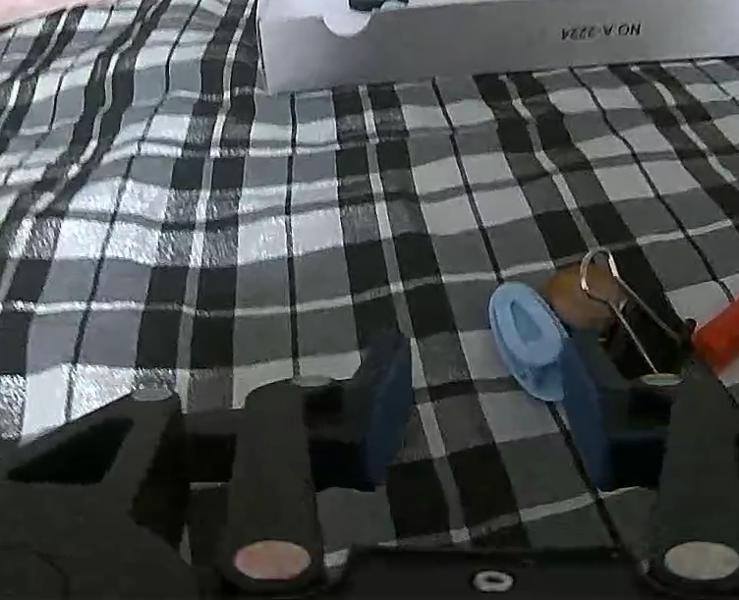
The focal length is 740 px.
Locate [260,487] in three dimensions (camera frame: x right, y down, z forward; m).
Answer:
(-0.012, 0.021, 0.078)

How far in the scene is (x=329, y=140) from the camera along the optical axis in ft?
0.919

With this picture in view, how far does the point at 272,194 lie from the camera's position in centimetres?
25.5

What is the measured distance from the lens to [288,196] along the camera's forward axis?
0.835 ft

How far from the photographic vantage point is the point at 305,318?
21.1 cm

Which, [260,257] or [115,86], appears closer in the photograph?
[260,257]

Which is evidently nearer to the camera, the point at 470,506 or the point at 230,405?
the point at 470,506

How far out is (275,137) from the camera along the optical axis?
28.3cm

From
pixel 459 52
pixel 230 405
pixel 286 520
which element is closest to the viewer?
pixel 286 520

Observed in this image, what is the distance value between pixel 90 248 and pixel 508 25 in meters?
0.191

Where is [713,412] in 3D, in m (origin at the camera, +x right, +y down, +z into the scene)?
(0.043, 0.016, 0.086)

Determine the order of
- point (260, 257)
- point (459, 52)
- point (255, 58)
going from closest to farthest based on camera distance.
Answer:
point (260, 257) < point (459, 52) < point (255, 58)

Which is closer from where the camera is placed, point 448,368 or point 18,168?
point 448,368

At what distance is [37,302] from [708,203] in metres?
0.218

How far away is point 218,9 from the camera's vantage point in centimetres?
38.9

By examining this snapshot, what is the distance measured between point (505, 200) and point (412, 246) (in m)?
0.038

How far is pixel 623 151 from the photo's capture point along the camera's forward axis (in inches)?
9.95

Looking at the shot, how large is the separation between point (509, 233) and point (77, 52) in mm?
276

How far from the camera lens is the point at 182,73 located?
320 mm

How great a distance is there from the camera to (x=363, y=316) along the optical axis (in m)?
0.210

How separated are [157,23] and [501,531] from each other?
32.3 cm

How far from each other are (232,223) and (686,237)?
0.491ft

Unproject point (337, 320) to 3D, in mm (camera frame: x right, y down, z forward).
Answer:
(-9, 6, 210)
